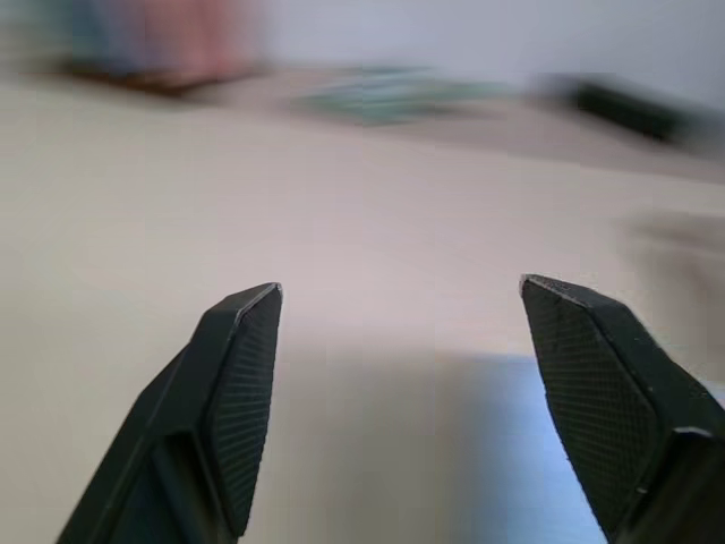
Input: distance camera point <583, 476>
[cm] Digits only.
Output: 7.5
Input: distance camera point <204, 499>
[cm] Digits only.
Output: 6.3
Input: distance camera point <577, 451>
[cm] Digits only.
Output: 7.7
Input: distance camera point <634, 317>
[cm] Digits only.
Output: 7.3
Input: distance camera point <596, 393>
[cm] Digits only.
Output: 7.1
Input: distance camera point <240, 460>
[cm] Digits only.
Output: 7.0
